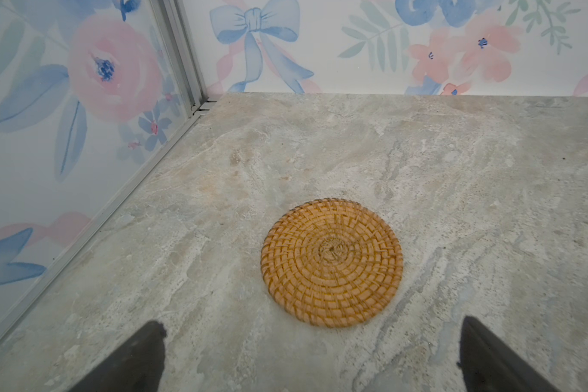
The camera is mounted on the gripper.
(1) Teleop check — nudging the hand 8 cm forward, would it still be short of the rattan coaster at [331, 252]? True or false?
Solution: true
(2) How far is the rattan coaster at [331, 252] displaced sideways from the gripper fingers? Answer in cm.
Solution: 1.8 cm right
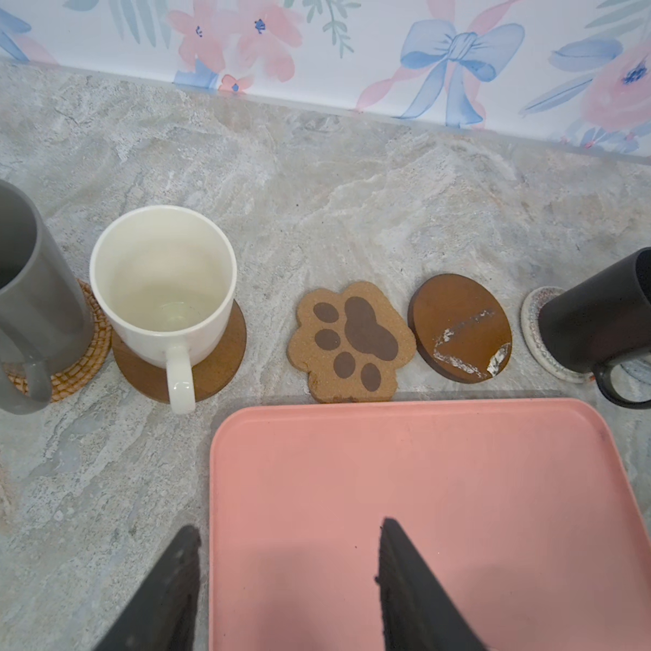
(3) Teleop check — nudging the hand 10 cm forward, would it still be short of the paw coaster at [351, 344]? True or false?
Solution: true
(4) How far is the wooden round at [456, 317] displaced sideways from the gripper fingers? Answer in cm.
Solution: 16.8 cm right
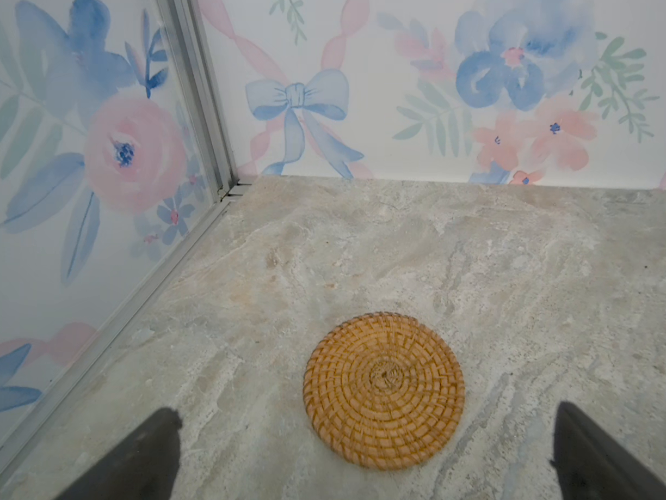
(5) Teleop check — nudging the hand 20 cm forward, would it still be short of the rattan coaster at [384, 390]? True or false?
Solution: false
(6) How far is the rattan coaster at [384, 390] displaced sideways from the gripper fingers? Answer in cm.
Solution: 1.5 cm right
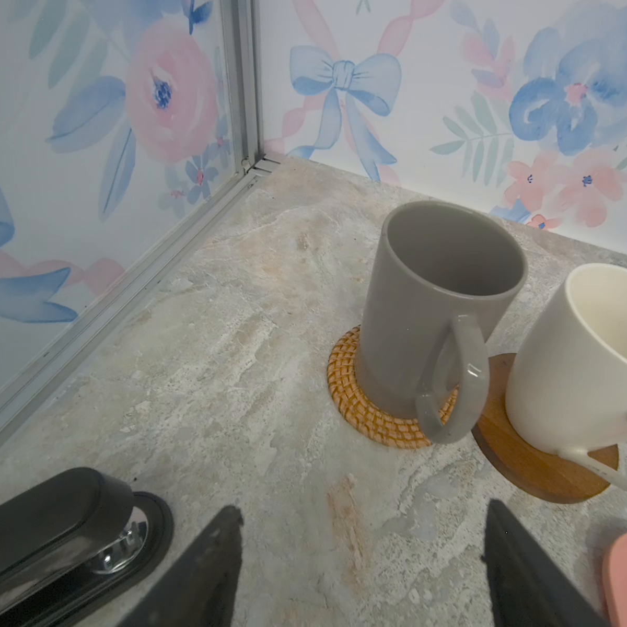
(7) Teleop check — nudging the hand 19 cm forward, would it still be short of the rattan coaster at [394, 432]? True or false?
Solution: false
(8) How far is the rattan coaster at [394, 432] displaced sideways from the gripper fingers? Answer in cm.
Solution: 2.4 cm right
